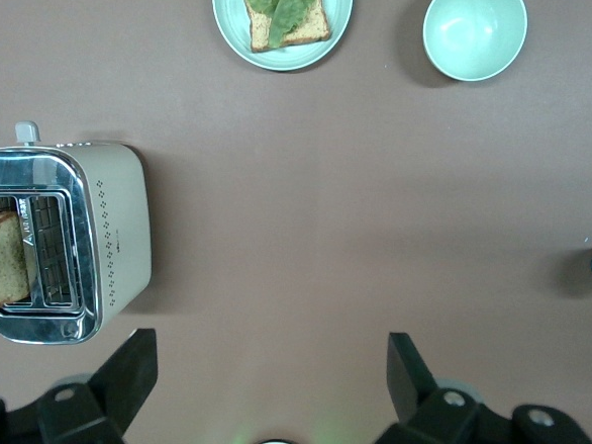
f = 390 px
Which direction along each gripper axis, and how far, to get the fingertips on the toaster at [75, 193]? 10.0 inches to the left, 2.0 inches up, 12.0 inches forward
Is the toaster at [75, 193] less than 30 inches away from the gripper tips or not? Yes
